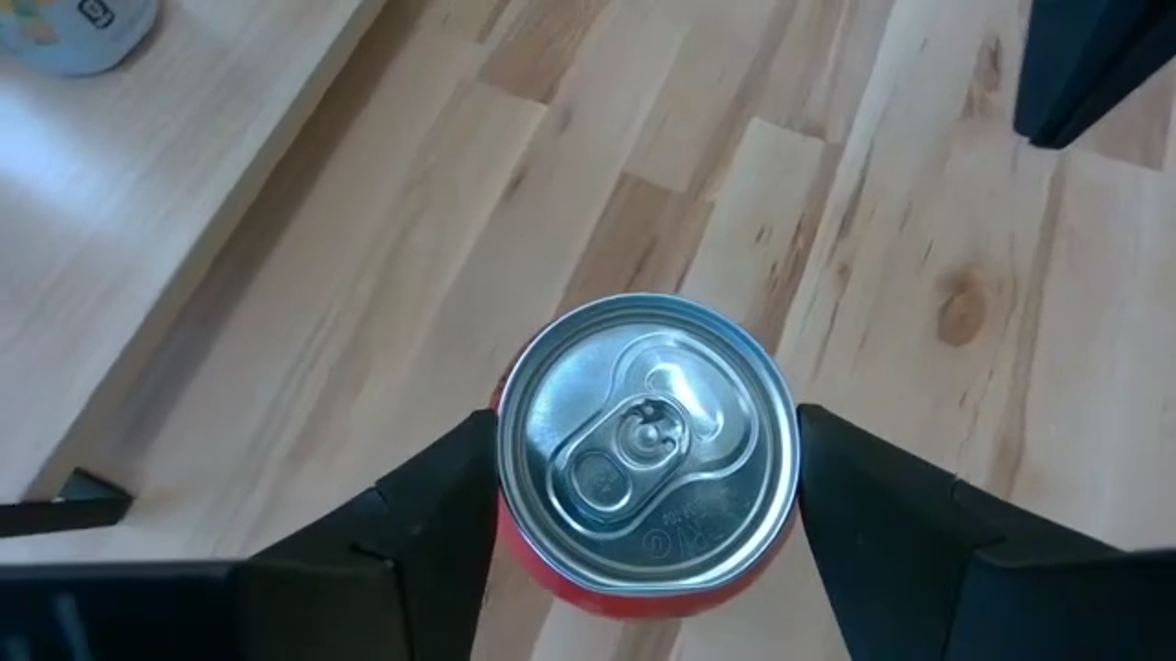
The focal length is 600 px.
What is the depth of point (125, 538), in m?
0.218
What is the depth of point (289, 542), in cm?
6.2
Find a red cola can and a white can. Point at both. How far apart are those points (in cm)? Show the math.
Red cola can: pixel (651, 441), depth ≈ 10.4 cm
White can: pixel (70, 35), depth ≈ 20.8 cm
Difference across the image ≈ 23.1 cm
Depth difference = 20.8 − 10.4 = 10.4 cm
Straight-line distance = √(difference across the image² + depth difference²) = √(23.1² + 10.4²) = 25.3 cm
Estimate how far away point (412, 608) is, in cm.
6.8
